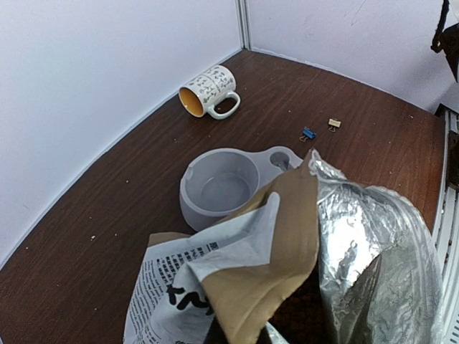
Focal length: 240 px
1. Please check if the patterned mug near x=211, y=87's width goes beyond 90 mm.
Yes
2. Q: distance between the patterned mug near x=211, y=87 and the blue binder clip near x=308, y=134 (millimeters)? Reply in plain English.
The distance of the patterned mug near x=211, y=87 from the blue binder clip near x=308, y=134 is about 240 mm.
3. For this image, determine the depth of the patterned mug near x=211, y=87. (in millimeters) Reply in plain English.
From the viewpoint of this photo, the patterned mug near x=211, y=87 is 518 mm away.
